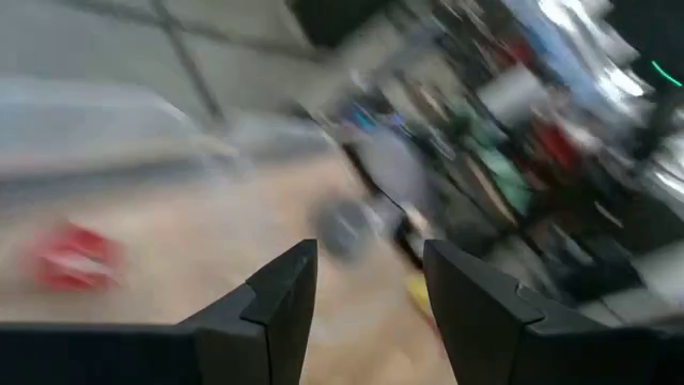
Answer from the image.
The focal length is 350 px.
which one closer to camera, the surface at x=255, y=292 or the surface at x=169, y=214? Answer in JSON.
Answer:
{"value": "surface at x=255, y=292"}
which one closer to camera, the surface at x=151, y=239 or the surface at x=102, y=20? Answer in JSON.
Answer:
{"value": "surface at x=151, y=239"}
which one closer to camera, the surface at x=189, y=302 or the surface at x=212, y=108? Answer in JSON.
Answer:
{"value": "surface at x=189, y=302"}
